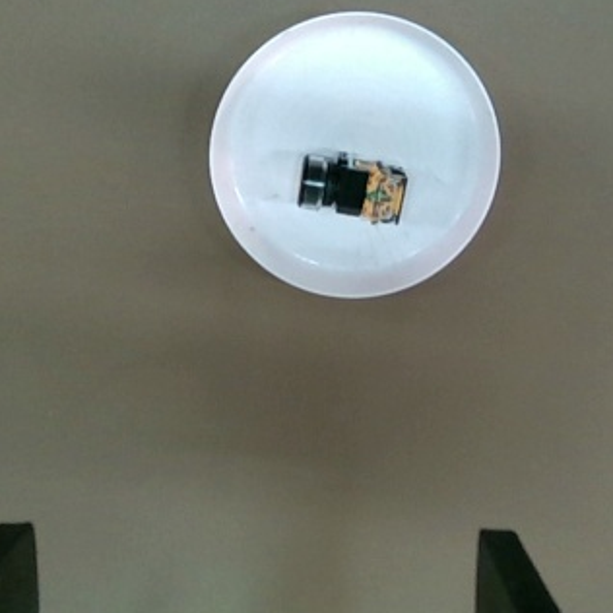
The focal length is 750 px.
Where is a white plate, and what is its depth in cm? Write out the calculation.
Position in the image: (367, 86)
Edges: (210, 155), (499, 155)
Span in pixels = 499 − 210 = 289 px
True span ≈ 18.5 cm
Depth = focal length × true span / span in pixels = 750 × 18.5 / 289 = 48.0 cm
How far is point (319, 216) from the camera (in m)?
0.51
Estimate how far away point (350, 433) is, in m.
0.57
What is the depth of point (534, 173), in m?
0.50
